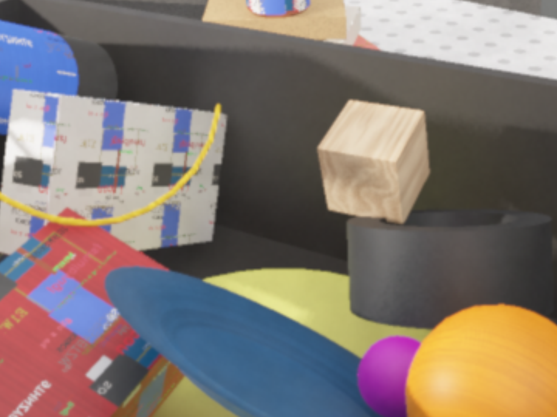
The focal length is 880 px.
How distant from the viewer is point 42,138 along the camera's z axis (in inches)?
19.80

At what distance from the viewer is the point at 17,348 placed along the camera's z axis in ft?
1.428

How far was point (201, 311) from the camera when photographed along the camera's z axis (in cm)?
45.3

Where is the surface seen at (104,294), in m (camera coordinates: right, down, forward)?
(-0.088, 0.043, 0.463)

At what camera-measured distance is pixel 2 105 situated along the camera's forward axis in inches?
22.78

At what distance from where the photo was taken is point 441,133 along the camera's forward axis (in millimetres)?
559

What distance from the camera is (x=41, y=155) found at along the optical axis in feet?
1.653

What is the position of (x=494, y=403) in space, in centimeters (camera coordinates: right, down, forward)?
(7.9, 7.2, 32.4)

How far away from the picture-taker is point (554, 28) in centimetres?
106.2

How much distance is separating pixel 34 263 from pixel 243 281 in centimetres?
17.4

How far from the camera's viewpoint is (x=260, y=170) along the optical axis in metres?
0.658
